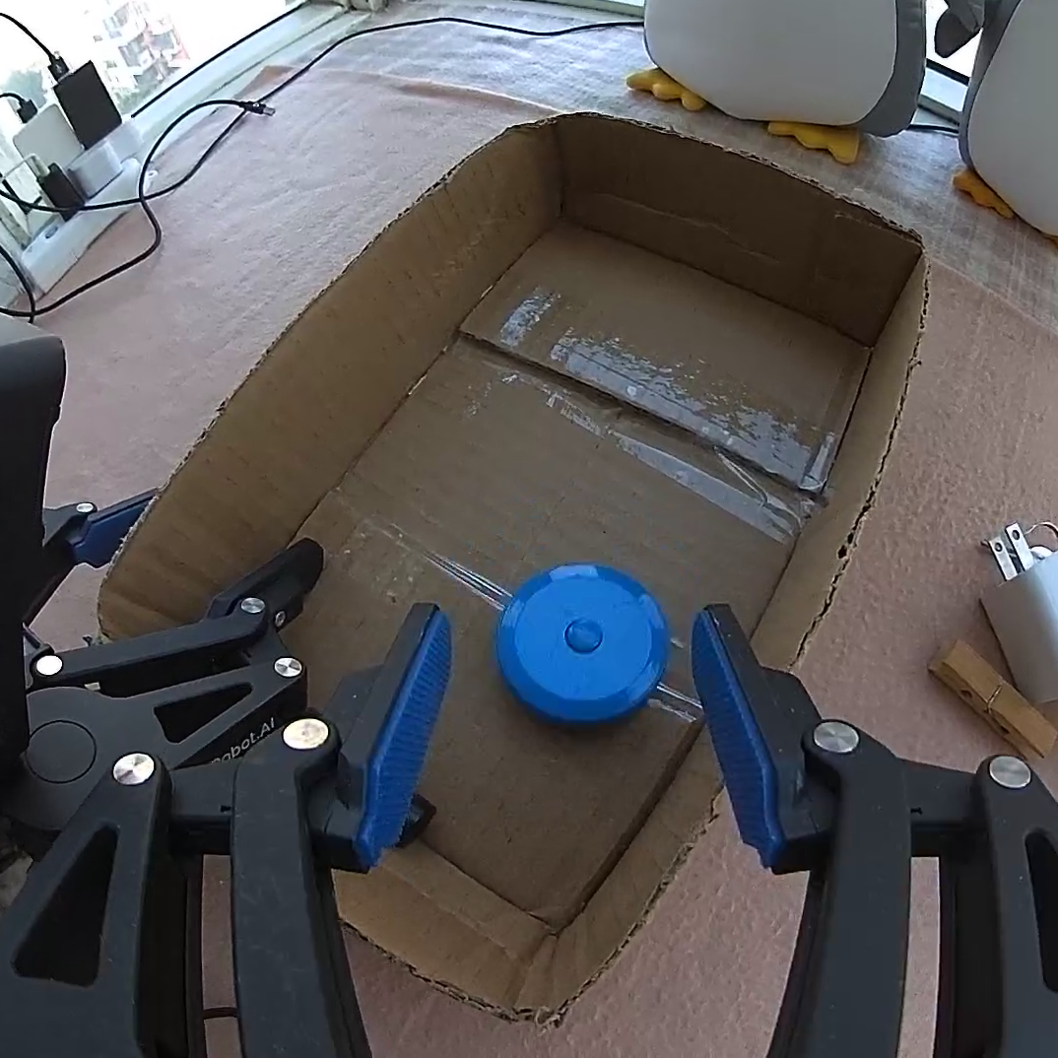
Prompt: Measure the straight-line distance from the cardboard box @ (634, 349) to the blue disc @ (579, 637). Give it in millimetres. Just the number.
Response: 117

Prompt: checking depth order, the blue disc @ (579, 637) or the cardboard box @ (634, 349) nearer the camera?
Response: blue disc

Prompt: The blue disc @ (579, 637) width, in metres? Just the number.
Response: 0.047

